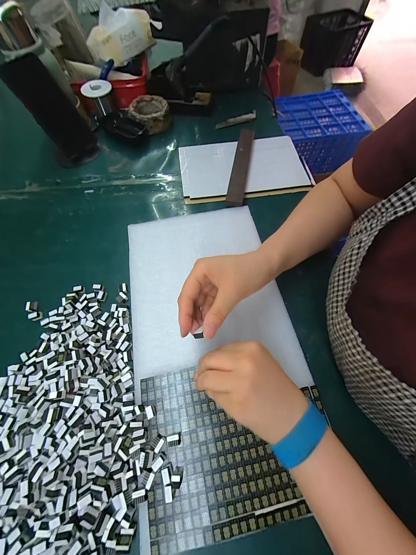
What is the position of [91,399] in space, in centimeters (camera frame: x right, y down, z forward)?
(-13.3, 14.0, 23.9)

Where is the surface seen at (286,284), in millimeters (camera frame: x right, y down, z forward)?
(122, 11, 324)

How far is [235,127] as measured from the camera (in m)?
0.495

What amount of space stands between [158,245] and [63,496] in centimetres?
30.0

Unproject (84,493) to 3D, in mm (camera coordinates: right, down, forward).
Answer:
(-117, 206, 199)

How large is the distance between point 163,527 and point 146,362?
14.7 centimetres

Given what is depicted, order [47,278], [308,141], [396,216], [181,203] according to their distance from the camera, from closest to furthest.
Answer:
[396,216] → [47,278] → [181,203] → [308,141]

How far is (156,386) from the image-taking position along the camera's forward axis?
0.246m

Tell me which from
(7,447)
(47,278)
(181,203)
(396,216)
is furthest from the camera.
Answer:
(181,203)

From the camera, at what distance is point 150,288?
303mm

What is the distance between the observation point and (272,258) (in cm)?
23.9

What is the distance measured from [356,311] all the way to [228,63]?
2.045 feet

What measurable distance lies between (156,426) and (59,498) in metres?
0.103

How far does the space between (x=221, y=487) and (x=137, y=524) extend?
0.298ft

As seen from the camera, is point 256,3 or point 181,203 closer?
point 181,203

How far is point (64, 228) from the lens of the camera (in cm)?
36.6

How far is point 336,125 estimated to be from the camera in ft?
3.367

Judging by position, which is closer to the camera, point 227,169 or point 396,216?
point 396,216

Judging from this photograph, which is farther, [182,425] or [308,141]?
[308,141]

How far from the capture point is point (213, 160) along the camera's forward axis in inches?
17.05

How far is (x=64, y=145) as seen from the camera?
413 mm

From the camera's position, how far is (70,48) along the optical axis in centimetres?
46.9

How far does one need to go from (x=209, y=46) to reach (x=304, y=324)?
578 mm
